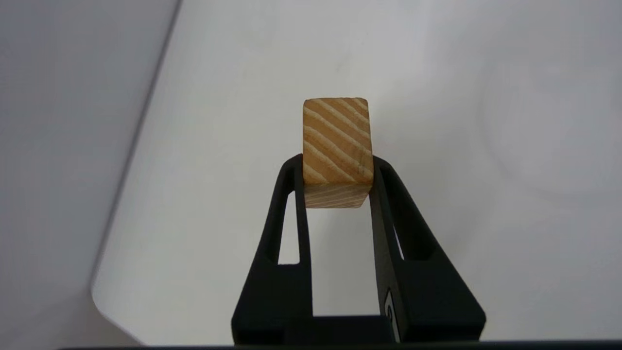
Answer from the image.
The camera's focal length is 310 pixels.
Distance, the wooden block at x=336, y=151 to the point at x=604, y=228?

Around 9.1 inches, point to point.

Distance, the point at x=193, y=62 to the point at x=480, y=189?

Around 10.4 inches, point to point.

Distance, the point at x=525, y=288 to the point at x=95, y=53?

Around 14.6 inches, point to point.

